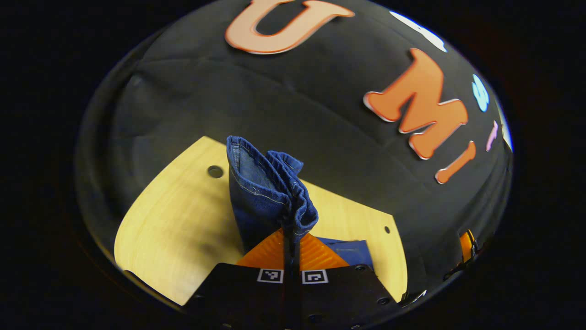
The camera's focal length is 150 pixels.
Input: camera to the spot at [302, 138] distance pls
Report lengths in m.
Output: 0.388
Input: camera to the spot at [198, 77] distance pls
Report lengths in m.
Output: 0.268
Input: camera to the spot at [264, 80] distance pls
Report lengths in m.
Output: 0.281
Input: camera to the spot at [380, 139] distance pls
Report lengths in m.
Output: 0.329
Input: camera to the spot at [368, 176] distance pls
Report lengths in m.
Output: 0.443
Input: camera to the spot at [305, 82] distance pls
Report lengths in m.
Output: 0.270
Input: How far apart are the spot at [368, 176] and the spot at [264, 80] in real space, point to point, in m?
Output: 0.443
